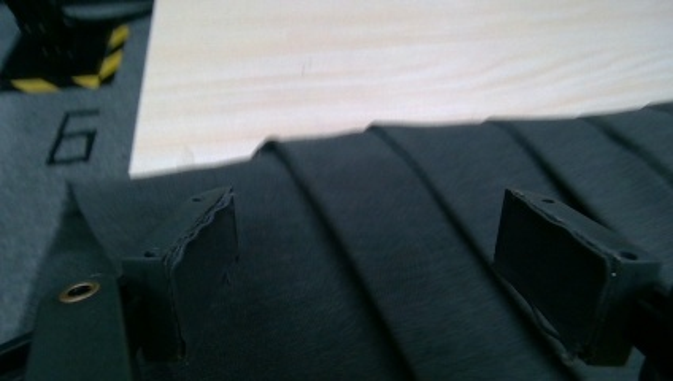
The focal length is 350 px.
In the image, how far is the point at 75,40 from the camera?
1272 millimetres

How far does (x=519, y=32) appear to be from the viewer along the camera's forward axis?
298 millimetres

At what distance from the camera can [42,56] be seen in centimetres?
121.4

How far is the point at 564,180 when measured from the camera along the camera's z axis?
20.7cm

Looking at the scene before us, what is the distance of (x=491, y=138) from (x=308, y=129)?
0.119 m

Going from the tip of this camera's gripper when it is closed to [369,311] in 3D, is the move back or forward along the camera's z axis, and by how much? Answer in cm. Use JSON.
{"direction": "forward", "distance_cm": 4.1}

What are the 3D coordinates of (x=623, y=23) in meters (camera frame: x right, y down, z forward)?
(0.265, -0.155, 0.317)

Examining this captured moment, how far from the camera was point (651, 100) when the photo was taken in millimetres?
260

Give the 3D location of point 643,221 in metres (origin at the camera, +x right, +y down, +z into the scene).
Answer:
(0.174, 0.017, 0.194)

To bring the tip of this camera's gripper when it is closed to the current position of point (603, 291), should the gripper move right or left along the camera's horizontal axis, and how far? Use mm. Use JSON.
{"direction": "right", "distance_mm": 41}

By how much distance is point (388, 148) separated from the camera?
215 millimetres

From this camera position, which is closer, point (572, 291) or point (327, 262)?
point (572, 291)

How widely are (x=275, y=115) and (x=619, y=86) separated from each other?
0.872ft

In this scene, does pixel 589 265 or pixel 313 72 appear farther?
pixel 313 72

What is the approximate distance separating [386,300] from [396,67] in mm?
178

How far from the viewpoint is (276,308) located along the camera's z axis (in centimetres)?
15.1

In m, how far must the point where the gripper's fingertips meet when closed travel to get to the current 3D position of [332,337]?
0.062

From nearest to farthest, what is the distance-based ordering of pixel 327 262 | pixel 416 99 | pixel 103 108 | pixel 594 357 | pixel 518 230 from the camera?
pixel 594 357
pixel 518 230
pixel 327 262
pixel 416 99
pixel 103 108

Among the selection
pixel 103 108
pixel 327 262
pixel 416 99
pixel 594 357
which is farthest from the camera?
pixel 103 108

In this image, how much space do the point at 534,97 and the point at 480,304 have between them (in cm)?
17.1

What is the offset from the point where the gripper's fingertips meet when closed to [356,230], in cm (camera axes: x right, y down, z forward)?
(0.1, 1.3, 6.5)

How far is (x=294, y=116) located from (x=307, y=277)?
110 mm

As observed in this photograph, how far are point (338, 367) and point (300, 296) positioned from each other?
36 millimetres

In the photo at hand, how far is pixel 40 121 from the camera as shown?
1.056m

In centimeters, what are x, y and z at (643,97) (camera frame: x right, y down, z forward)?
(23.4, -7.1, 26.1)

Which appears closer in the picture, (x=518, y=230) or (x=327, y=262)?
(x=518, y=230)

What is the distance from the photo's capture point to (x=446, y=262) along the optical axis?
172mm
